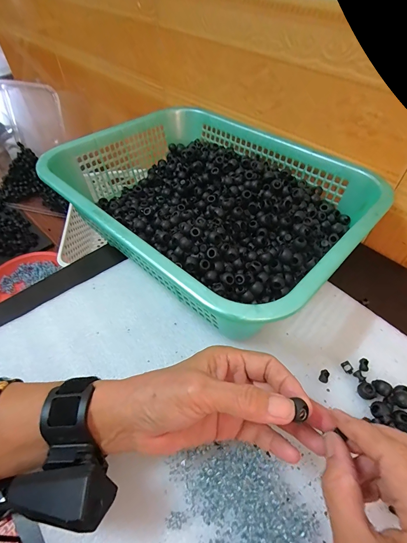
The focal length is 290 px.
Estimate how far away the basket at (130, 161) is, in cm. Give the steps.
Endpoints: (78, 138), (298, 311)
Actual size ≈ 38.4 cm
Apparent size = √((298 - 78)² + (311 - 138)²) = 280 px
Distance = focal length × actual size / apparent size = 290 × 38.4 / 280 = 39.8 cm
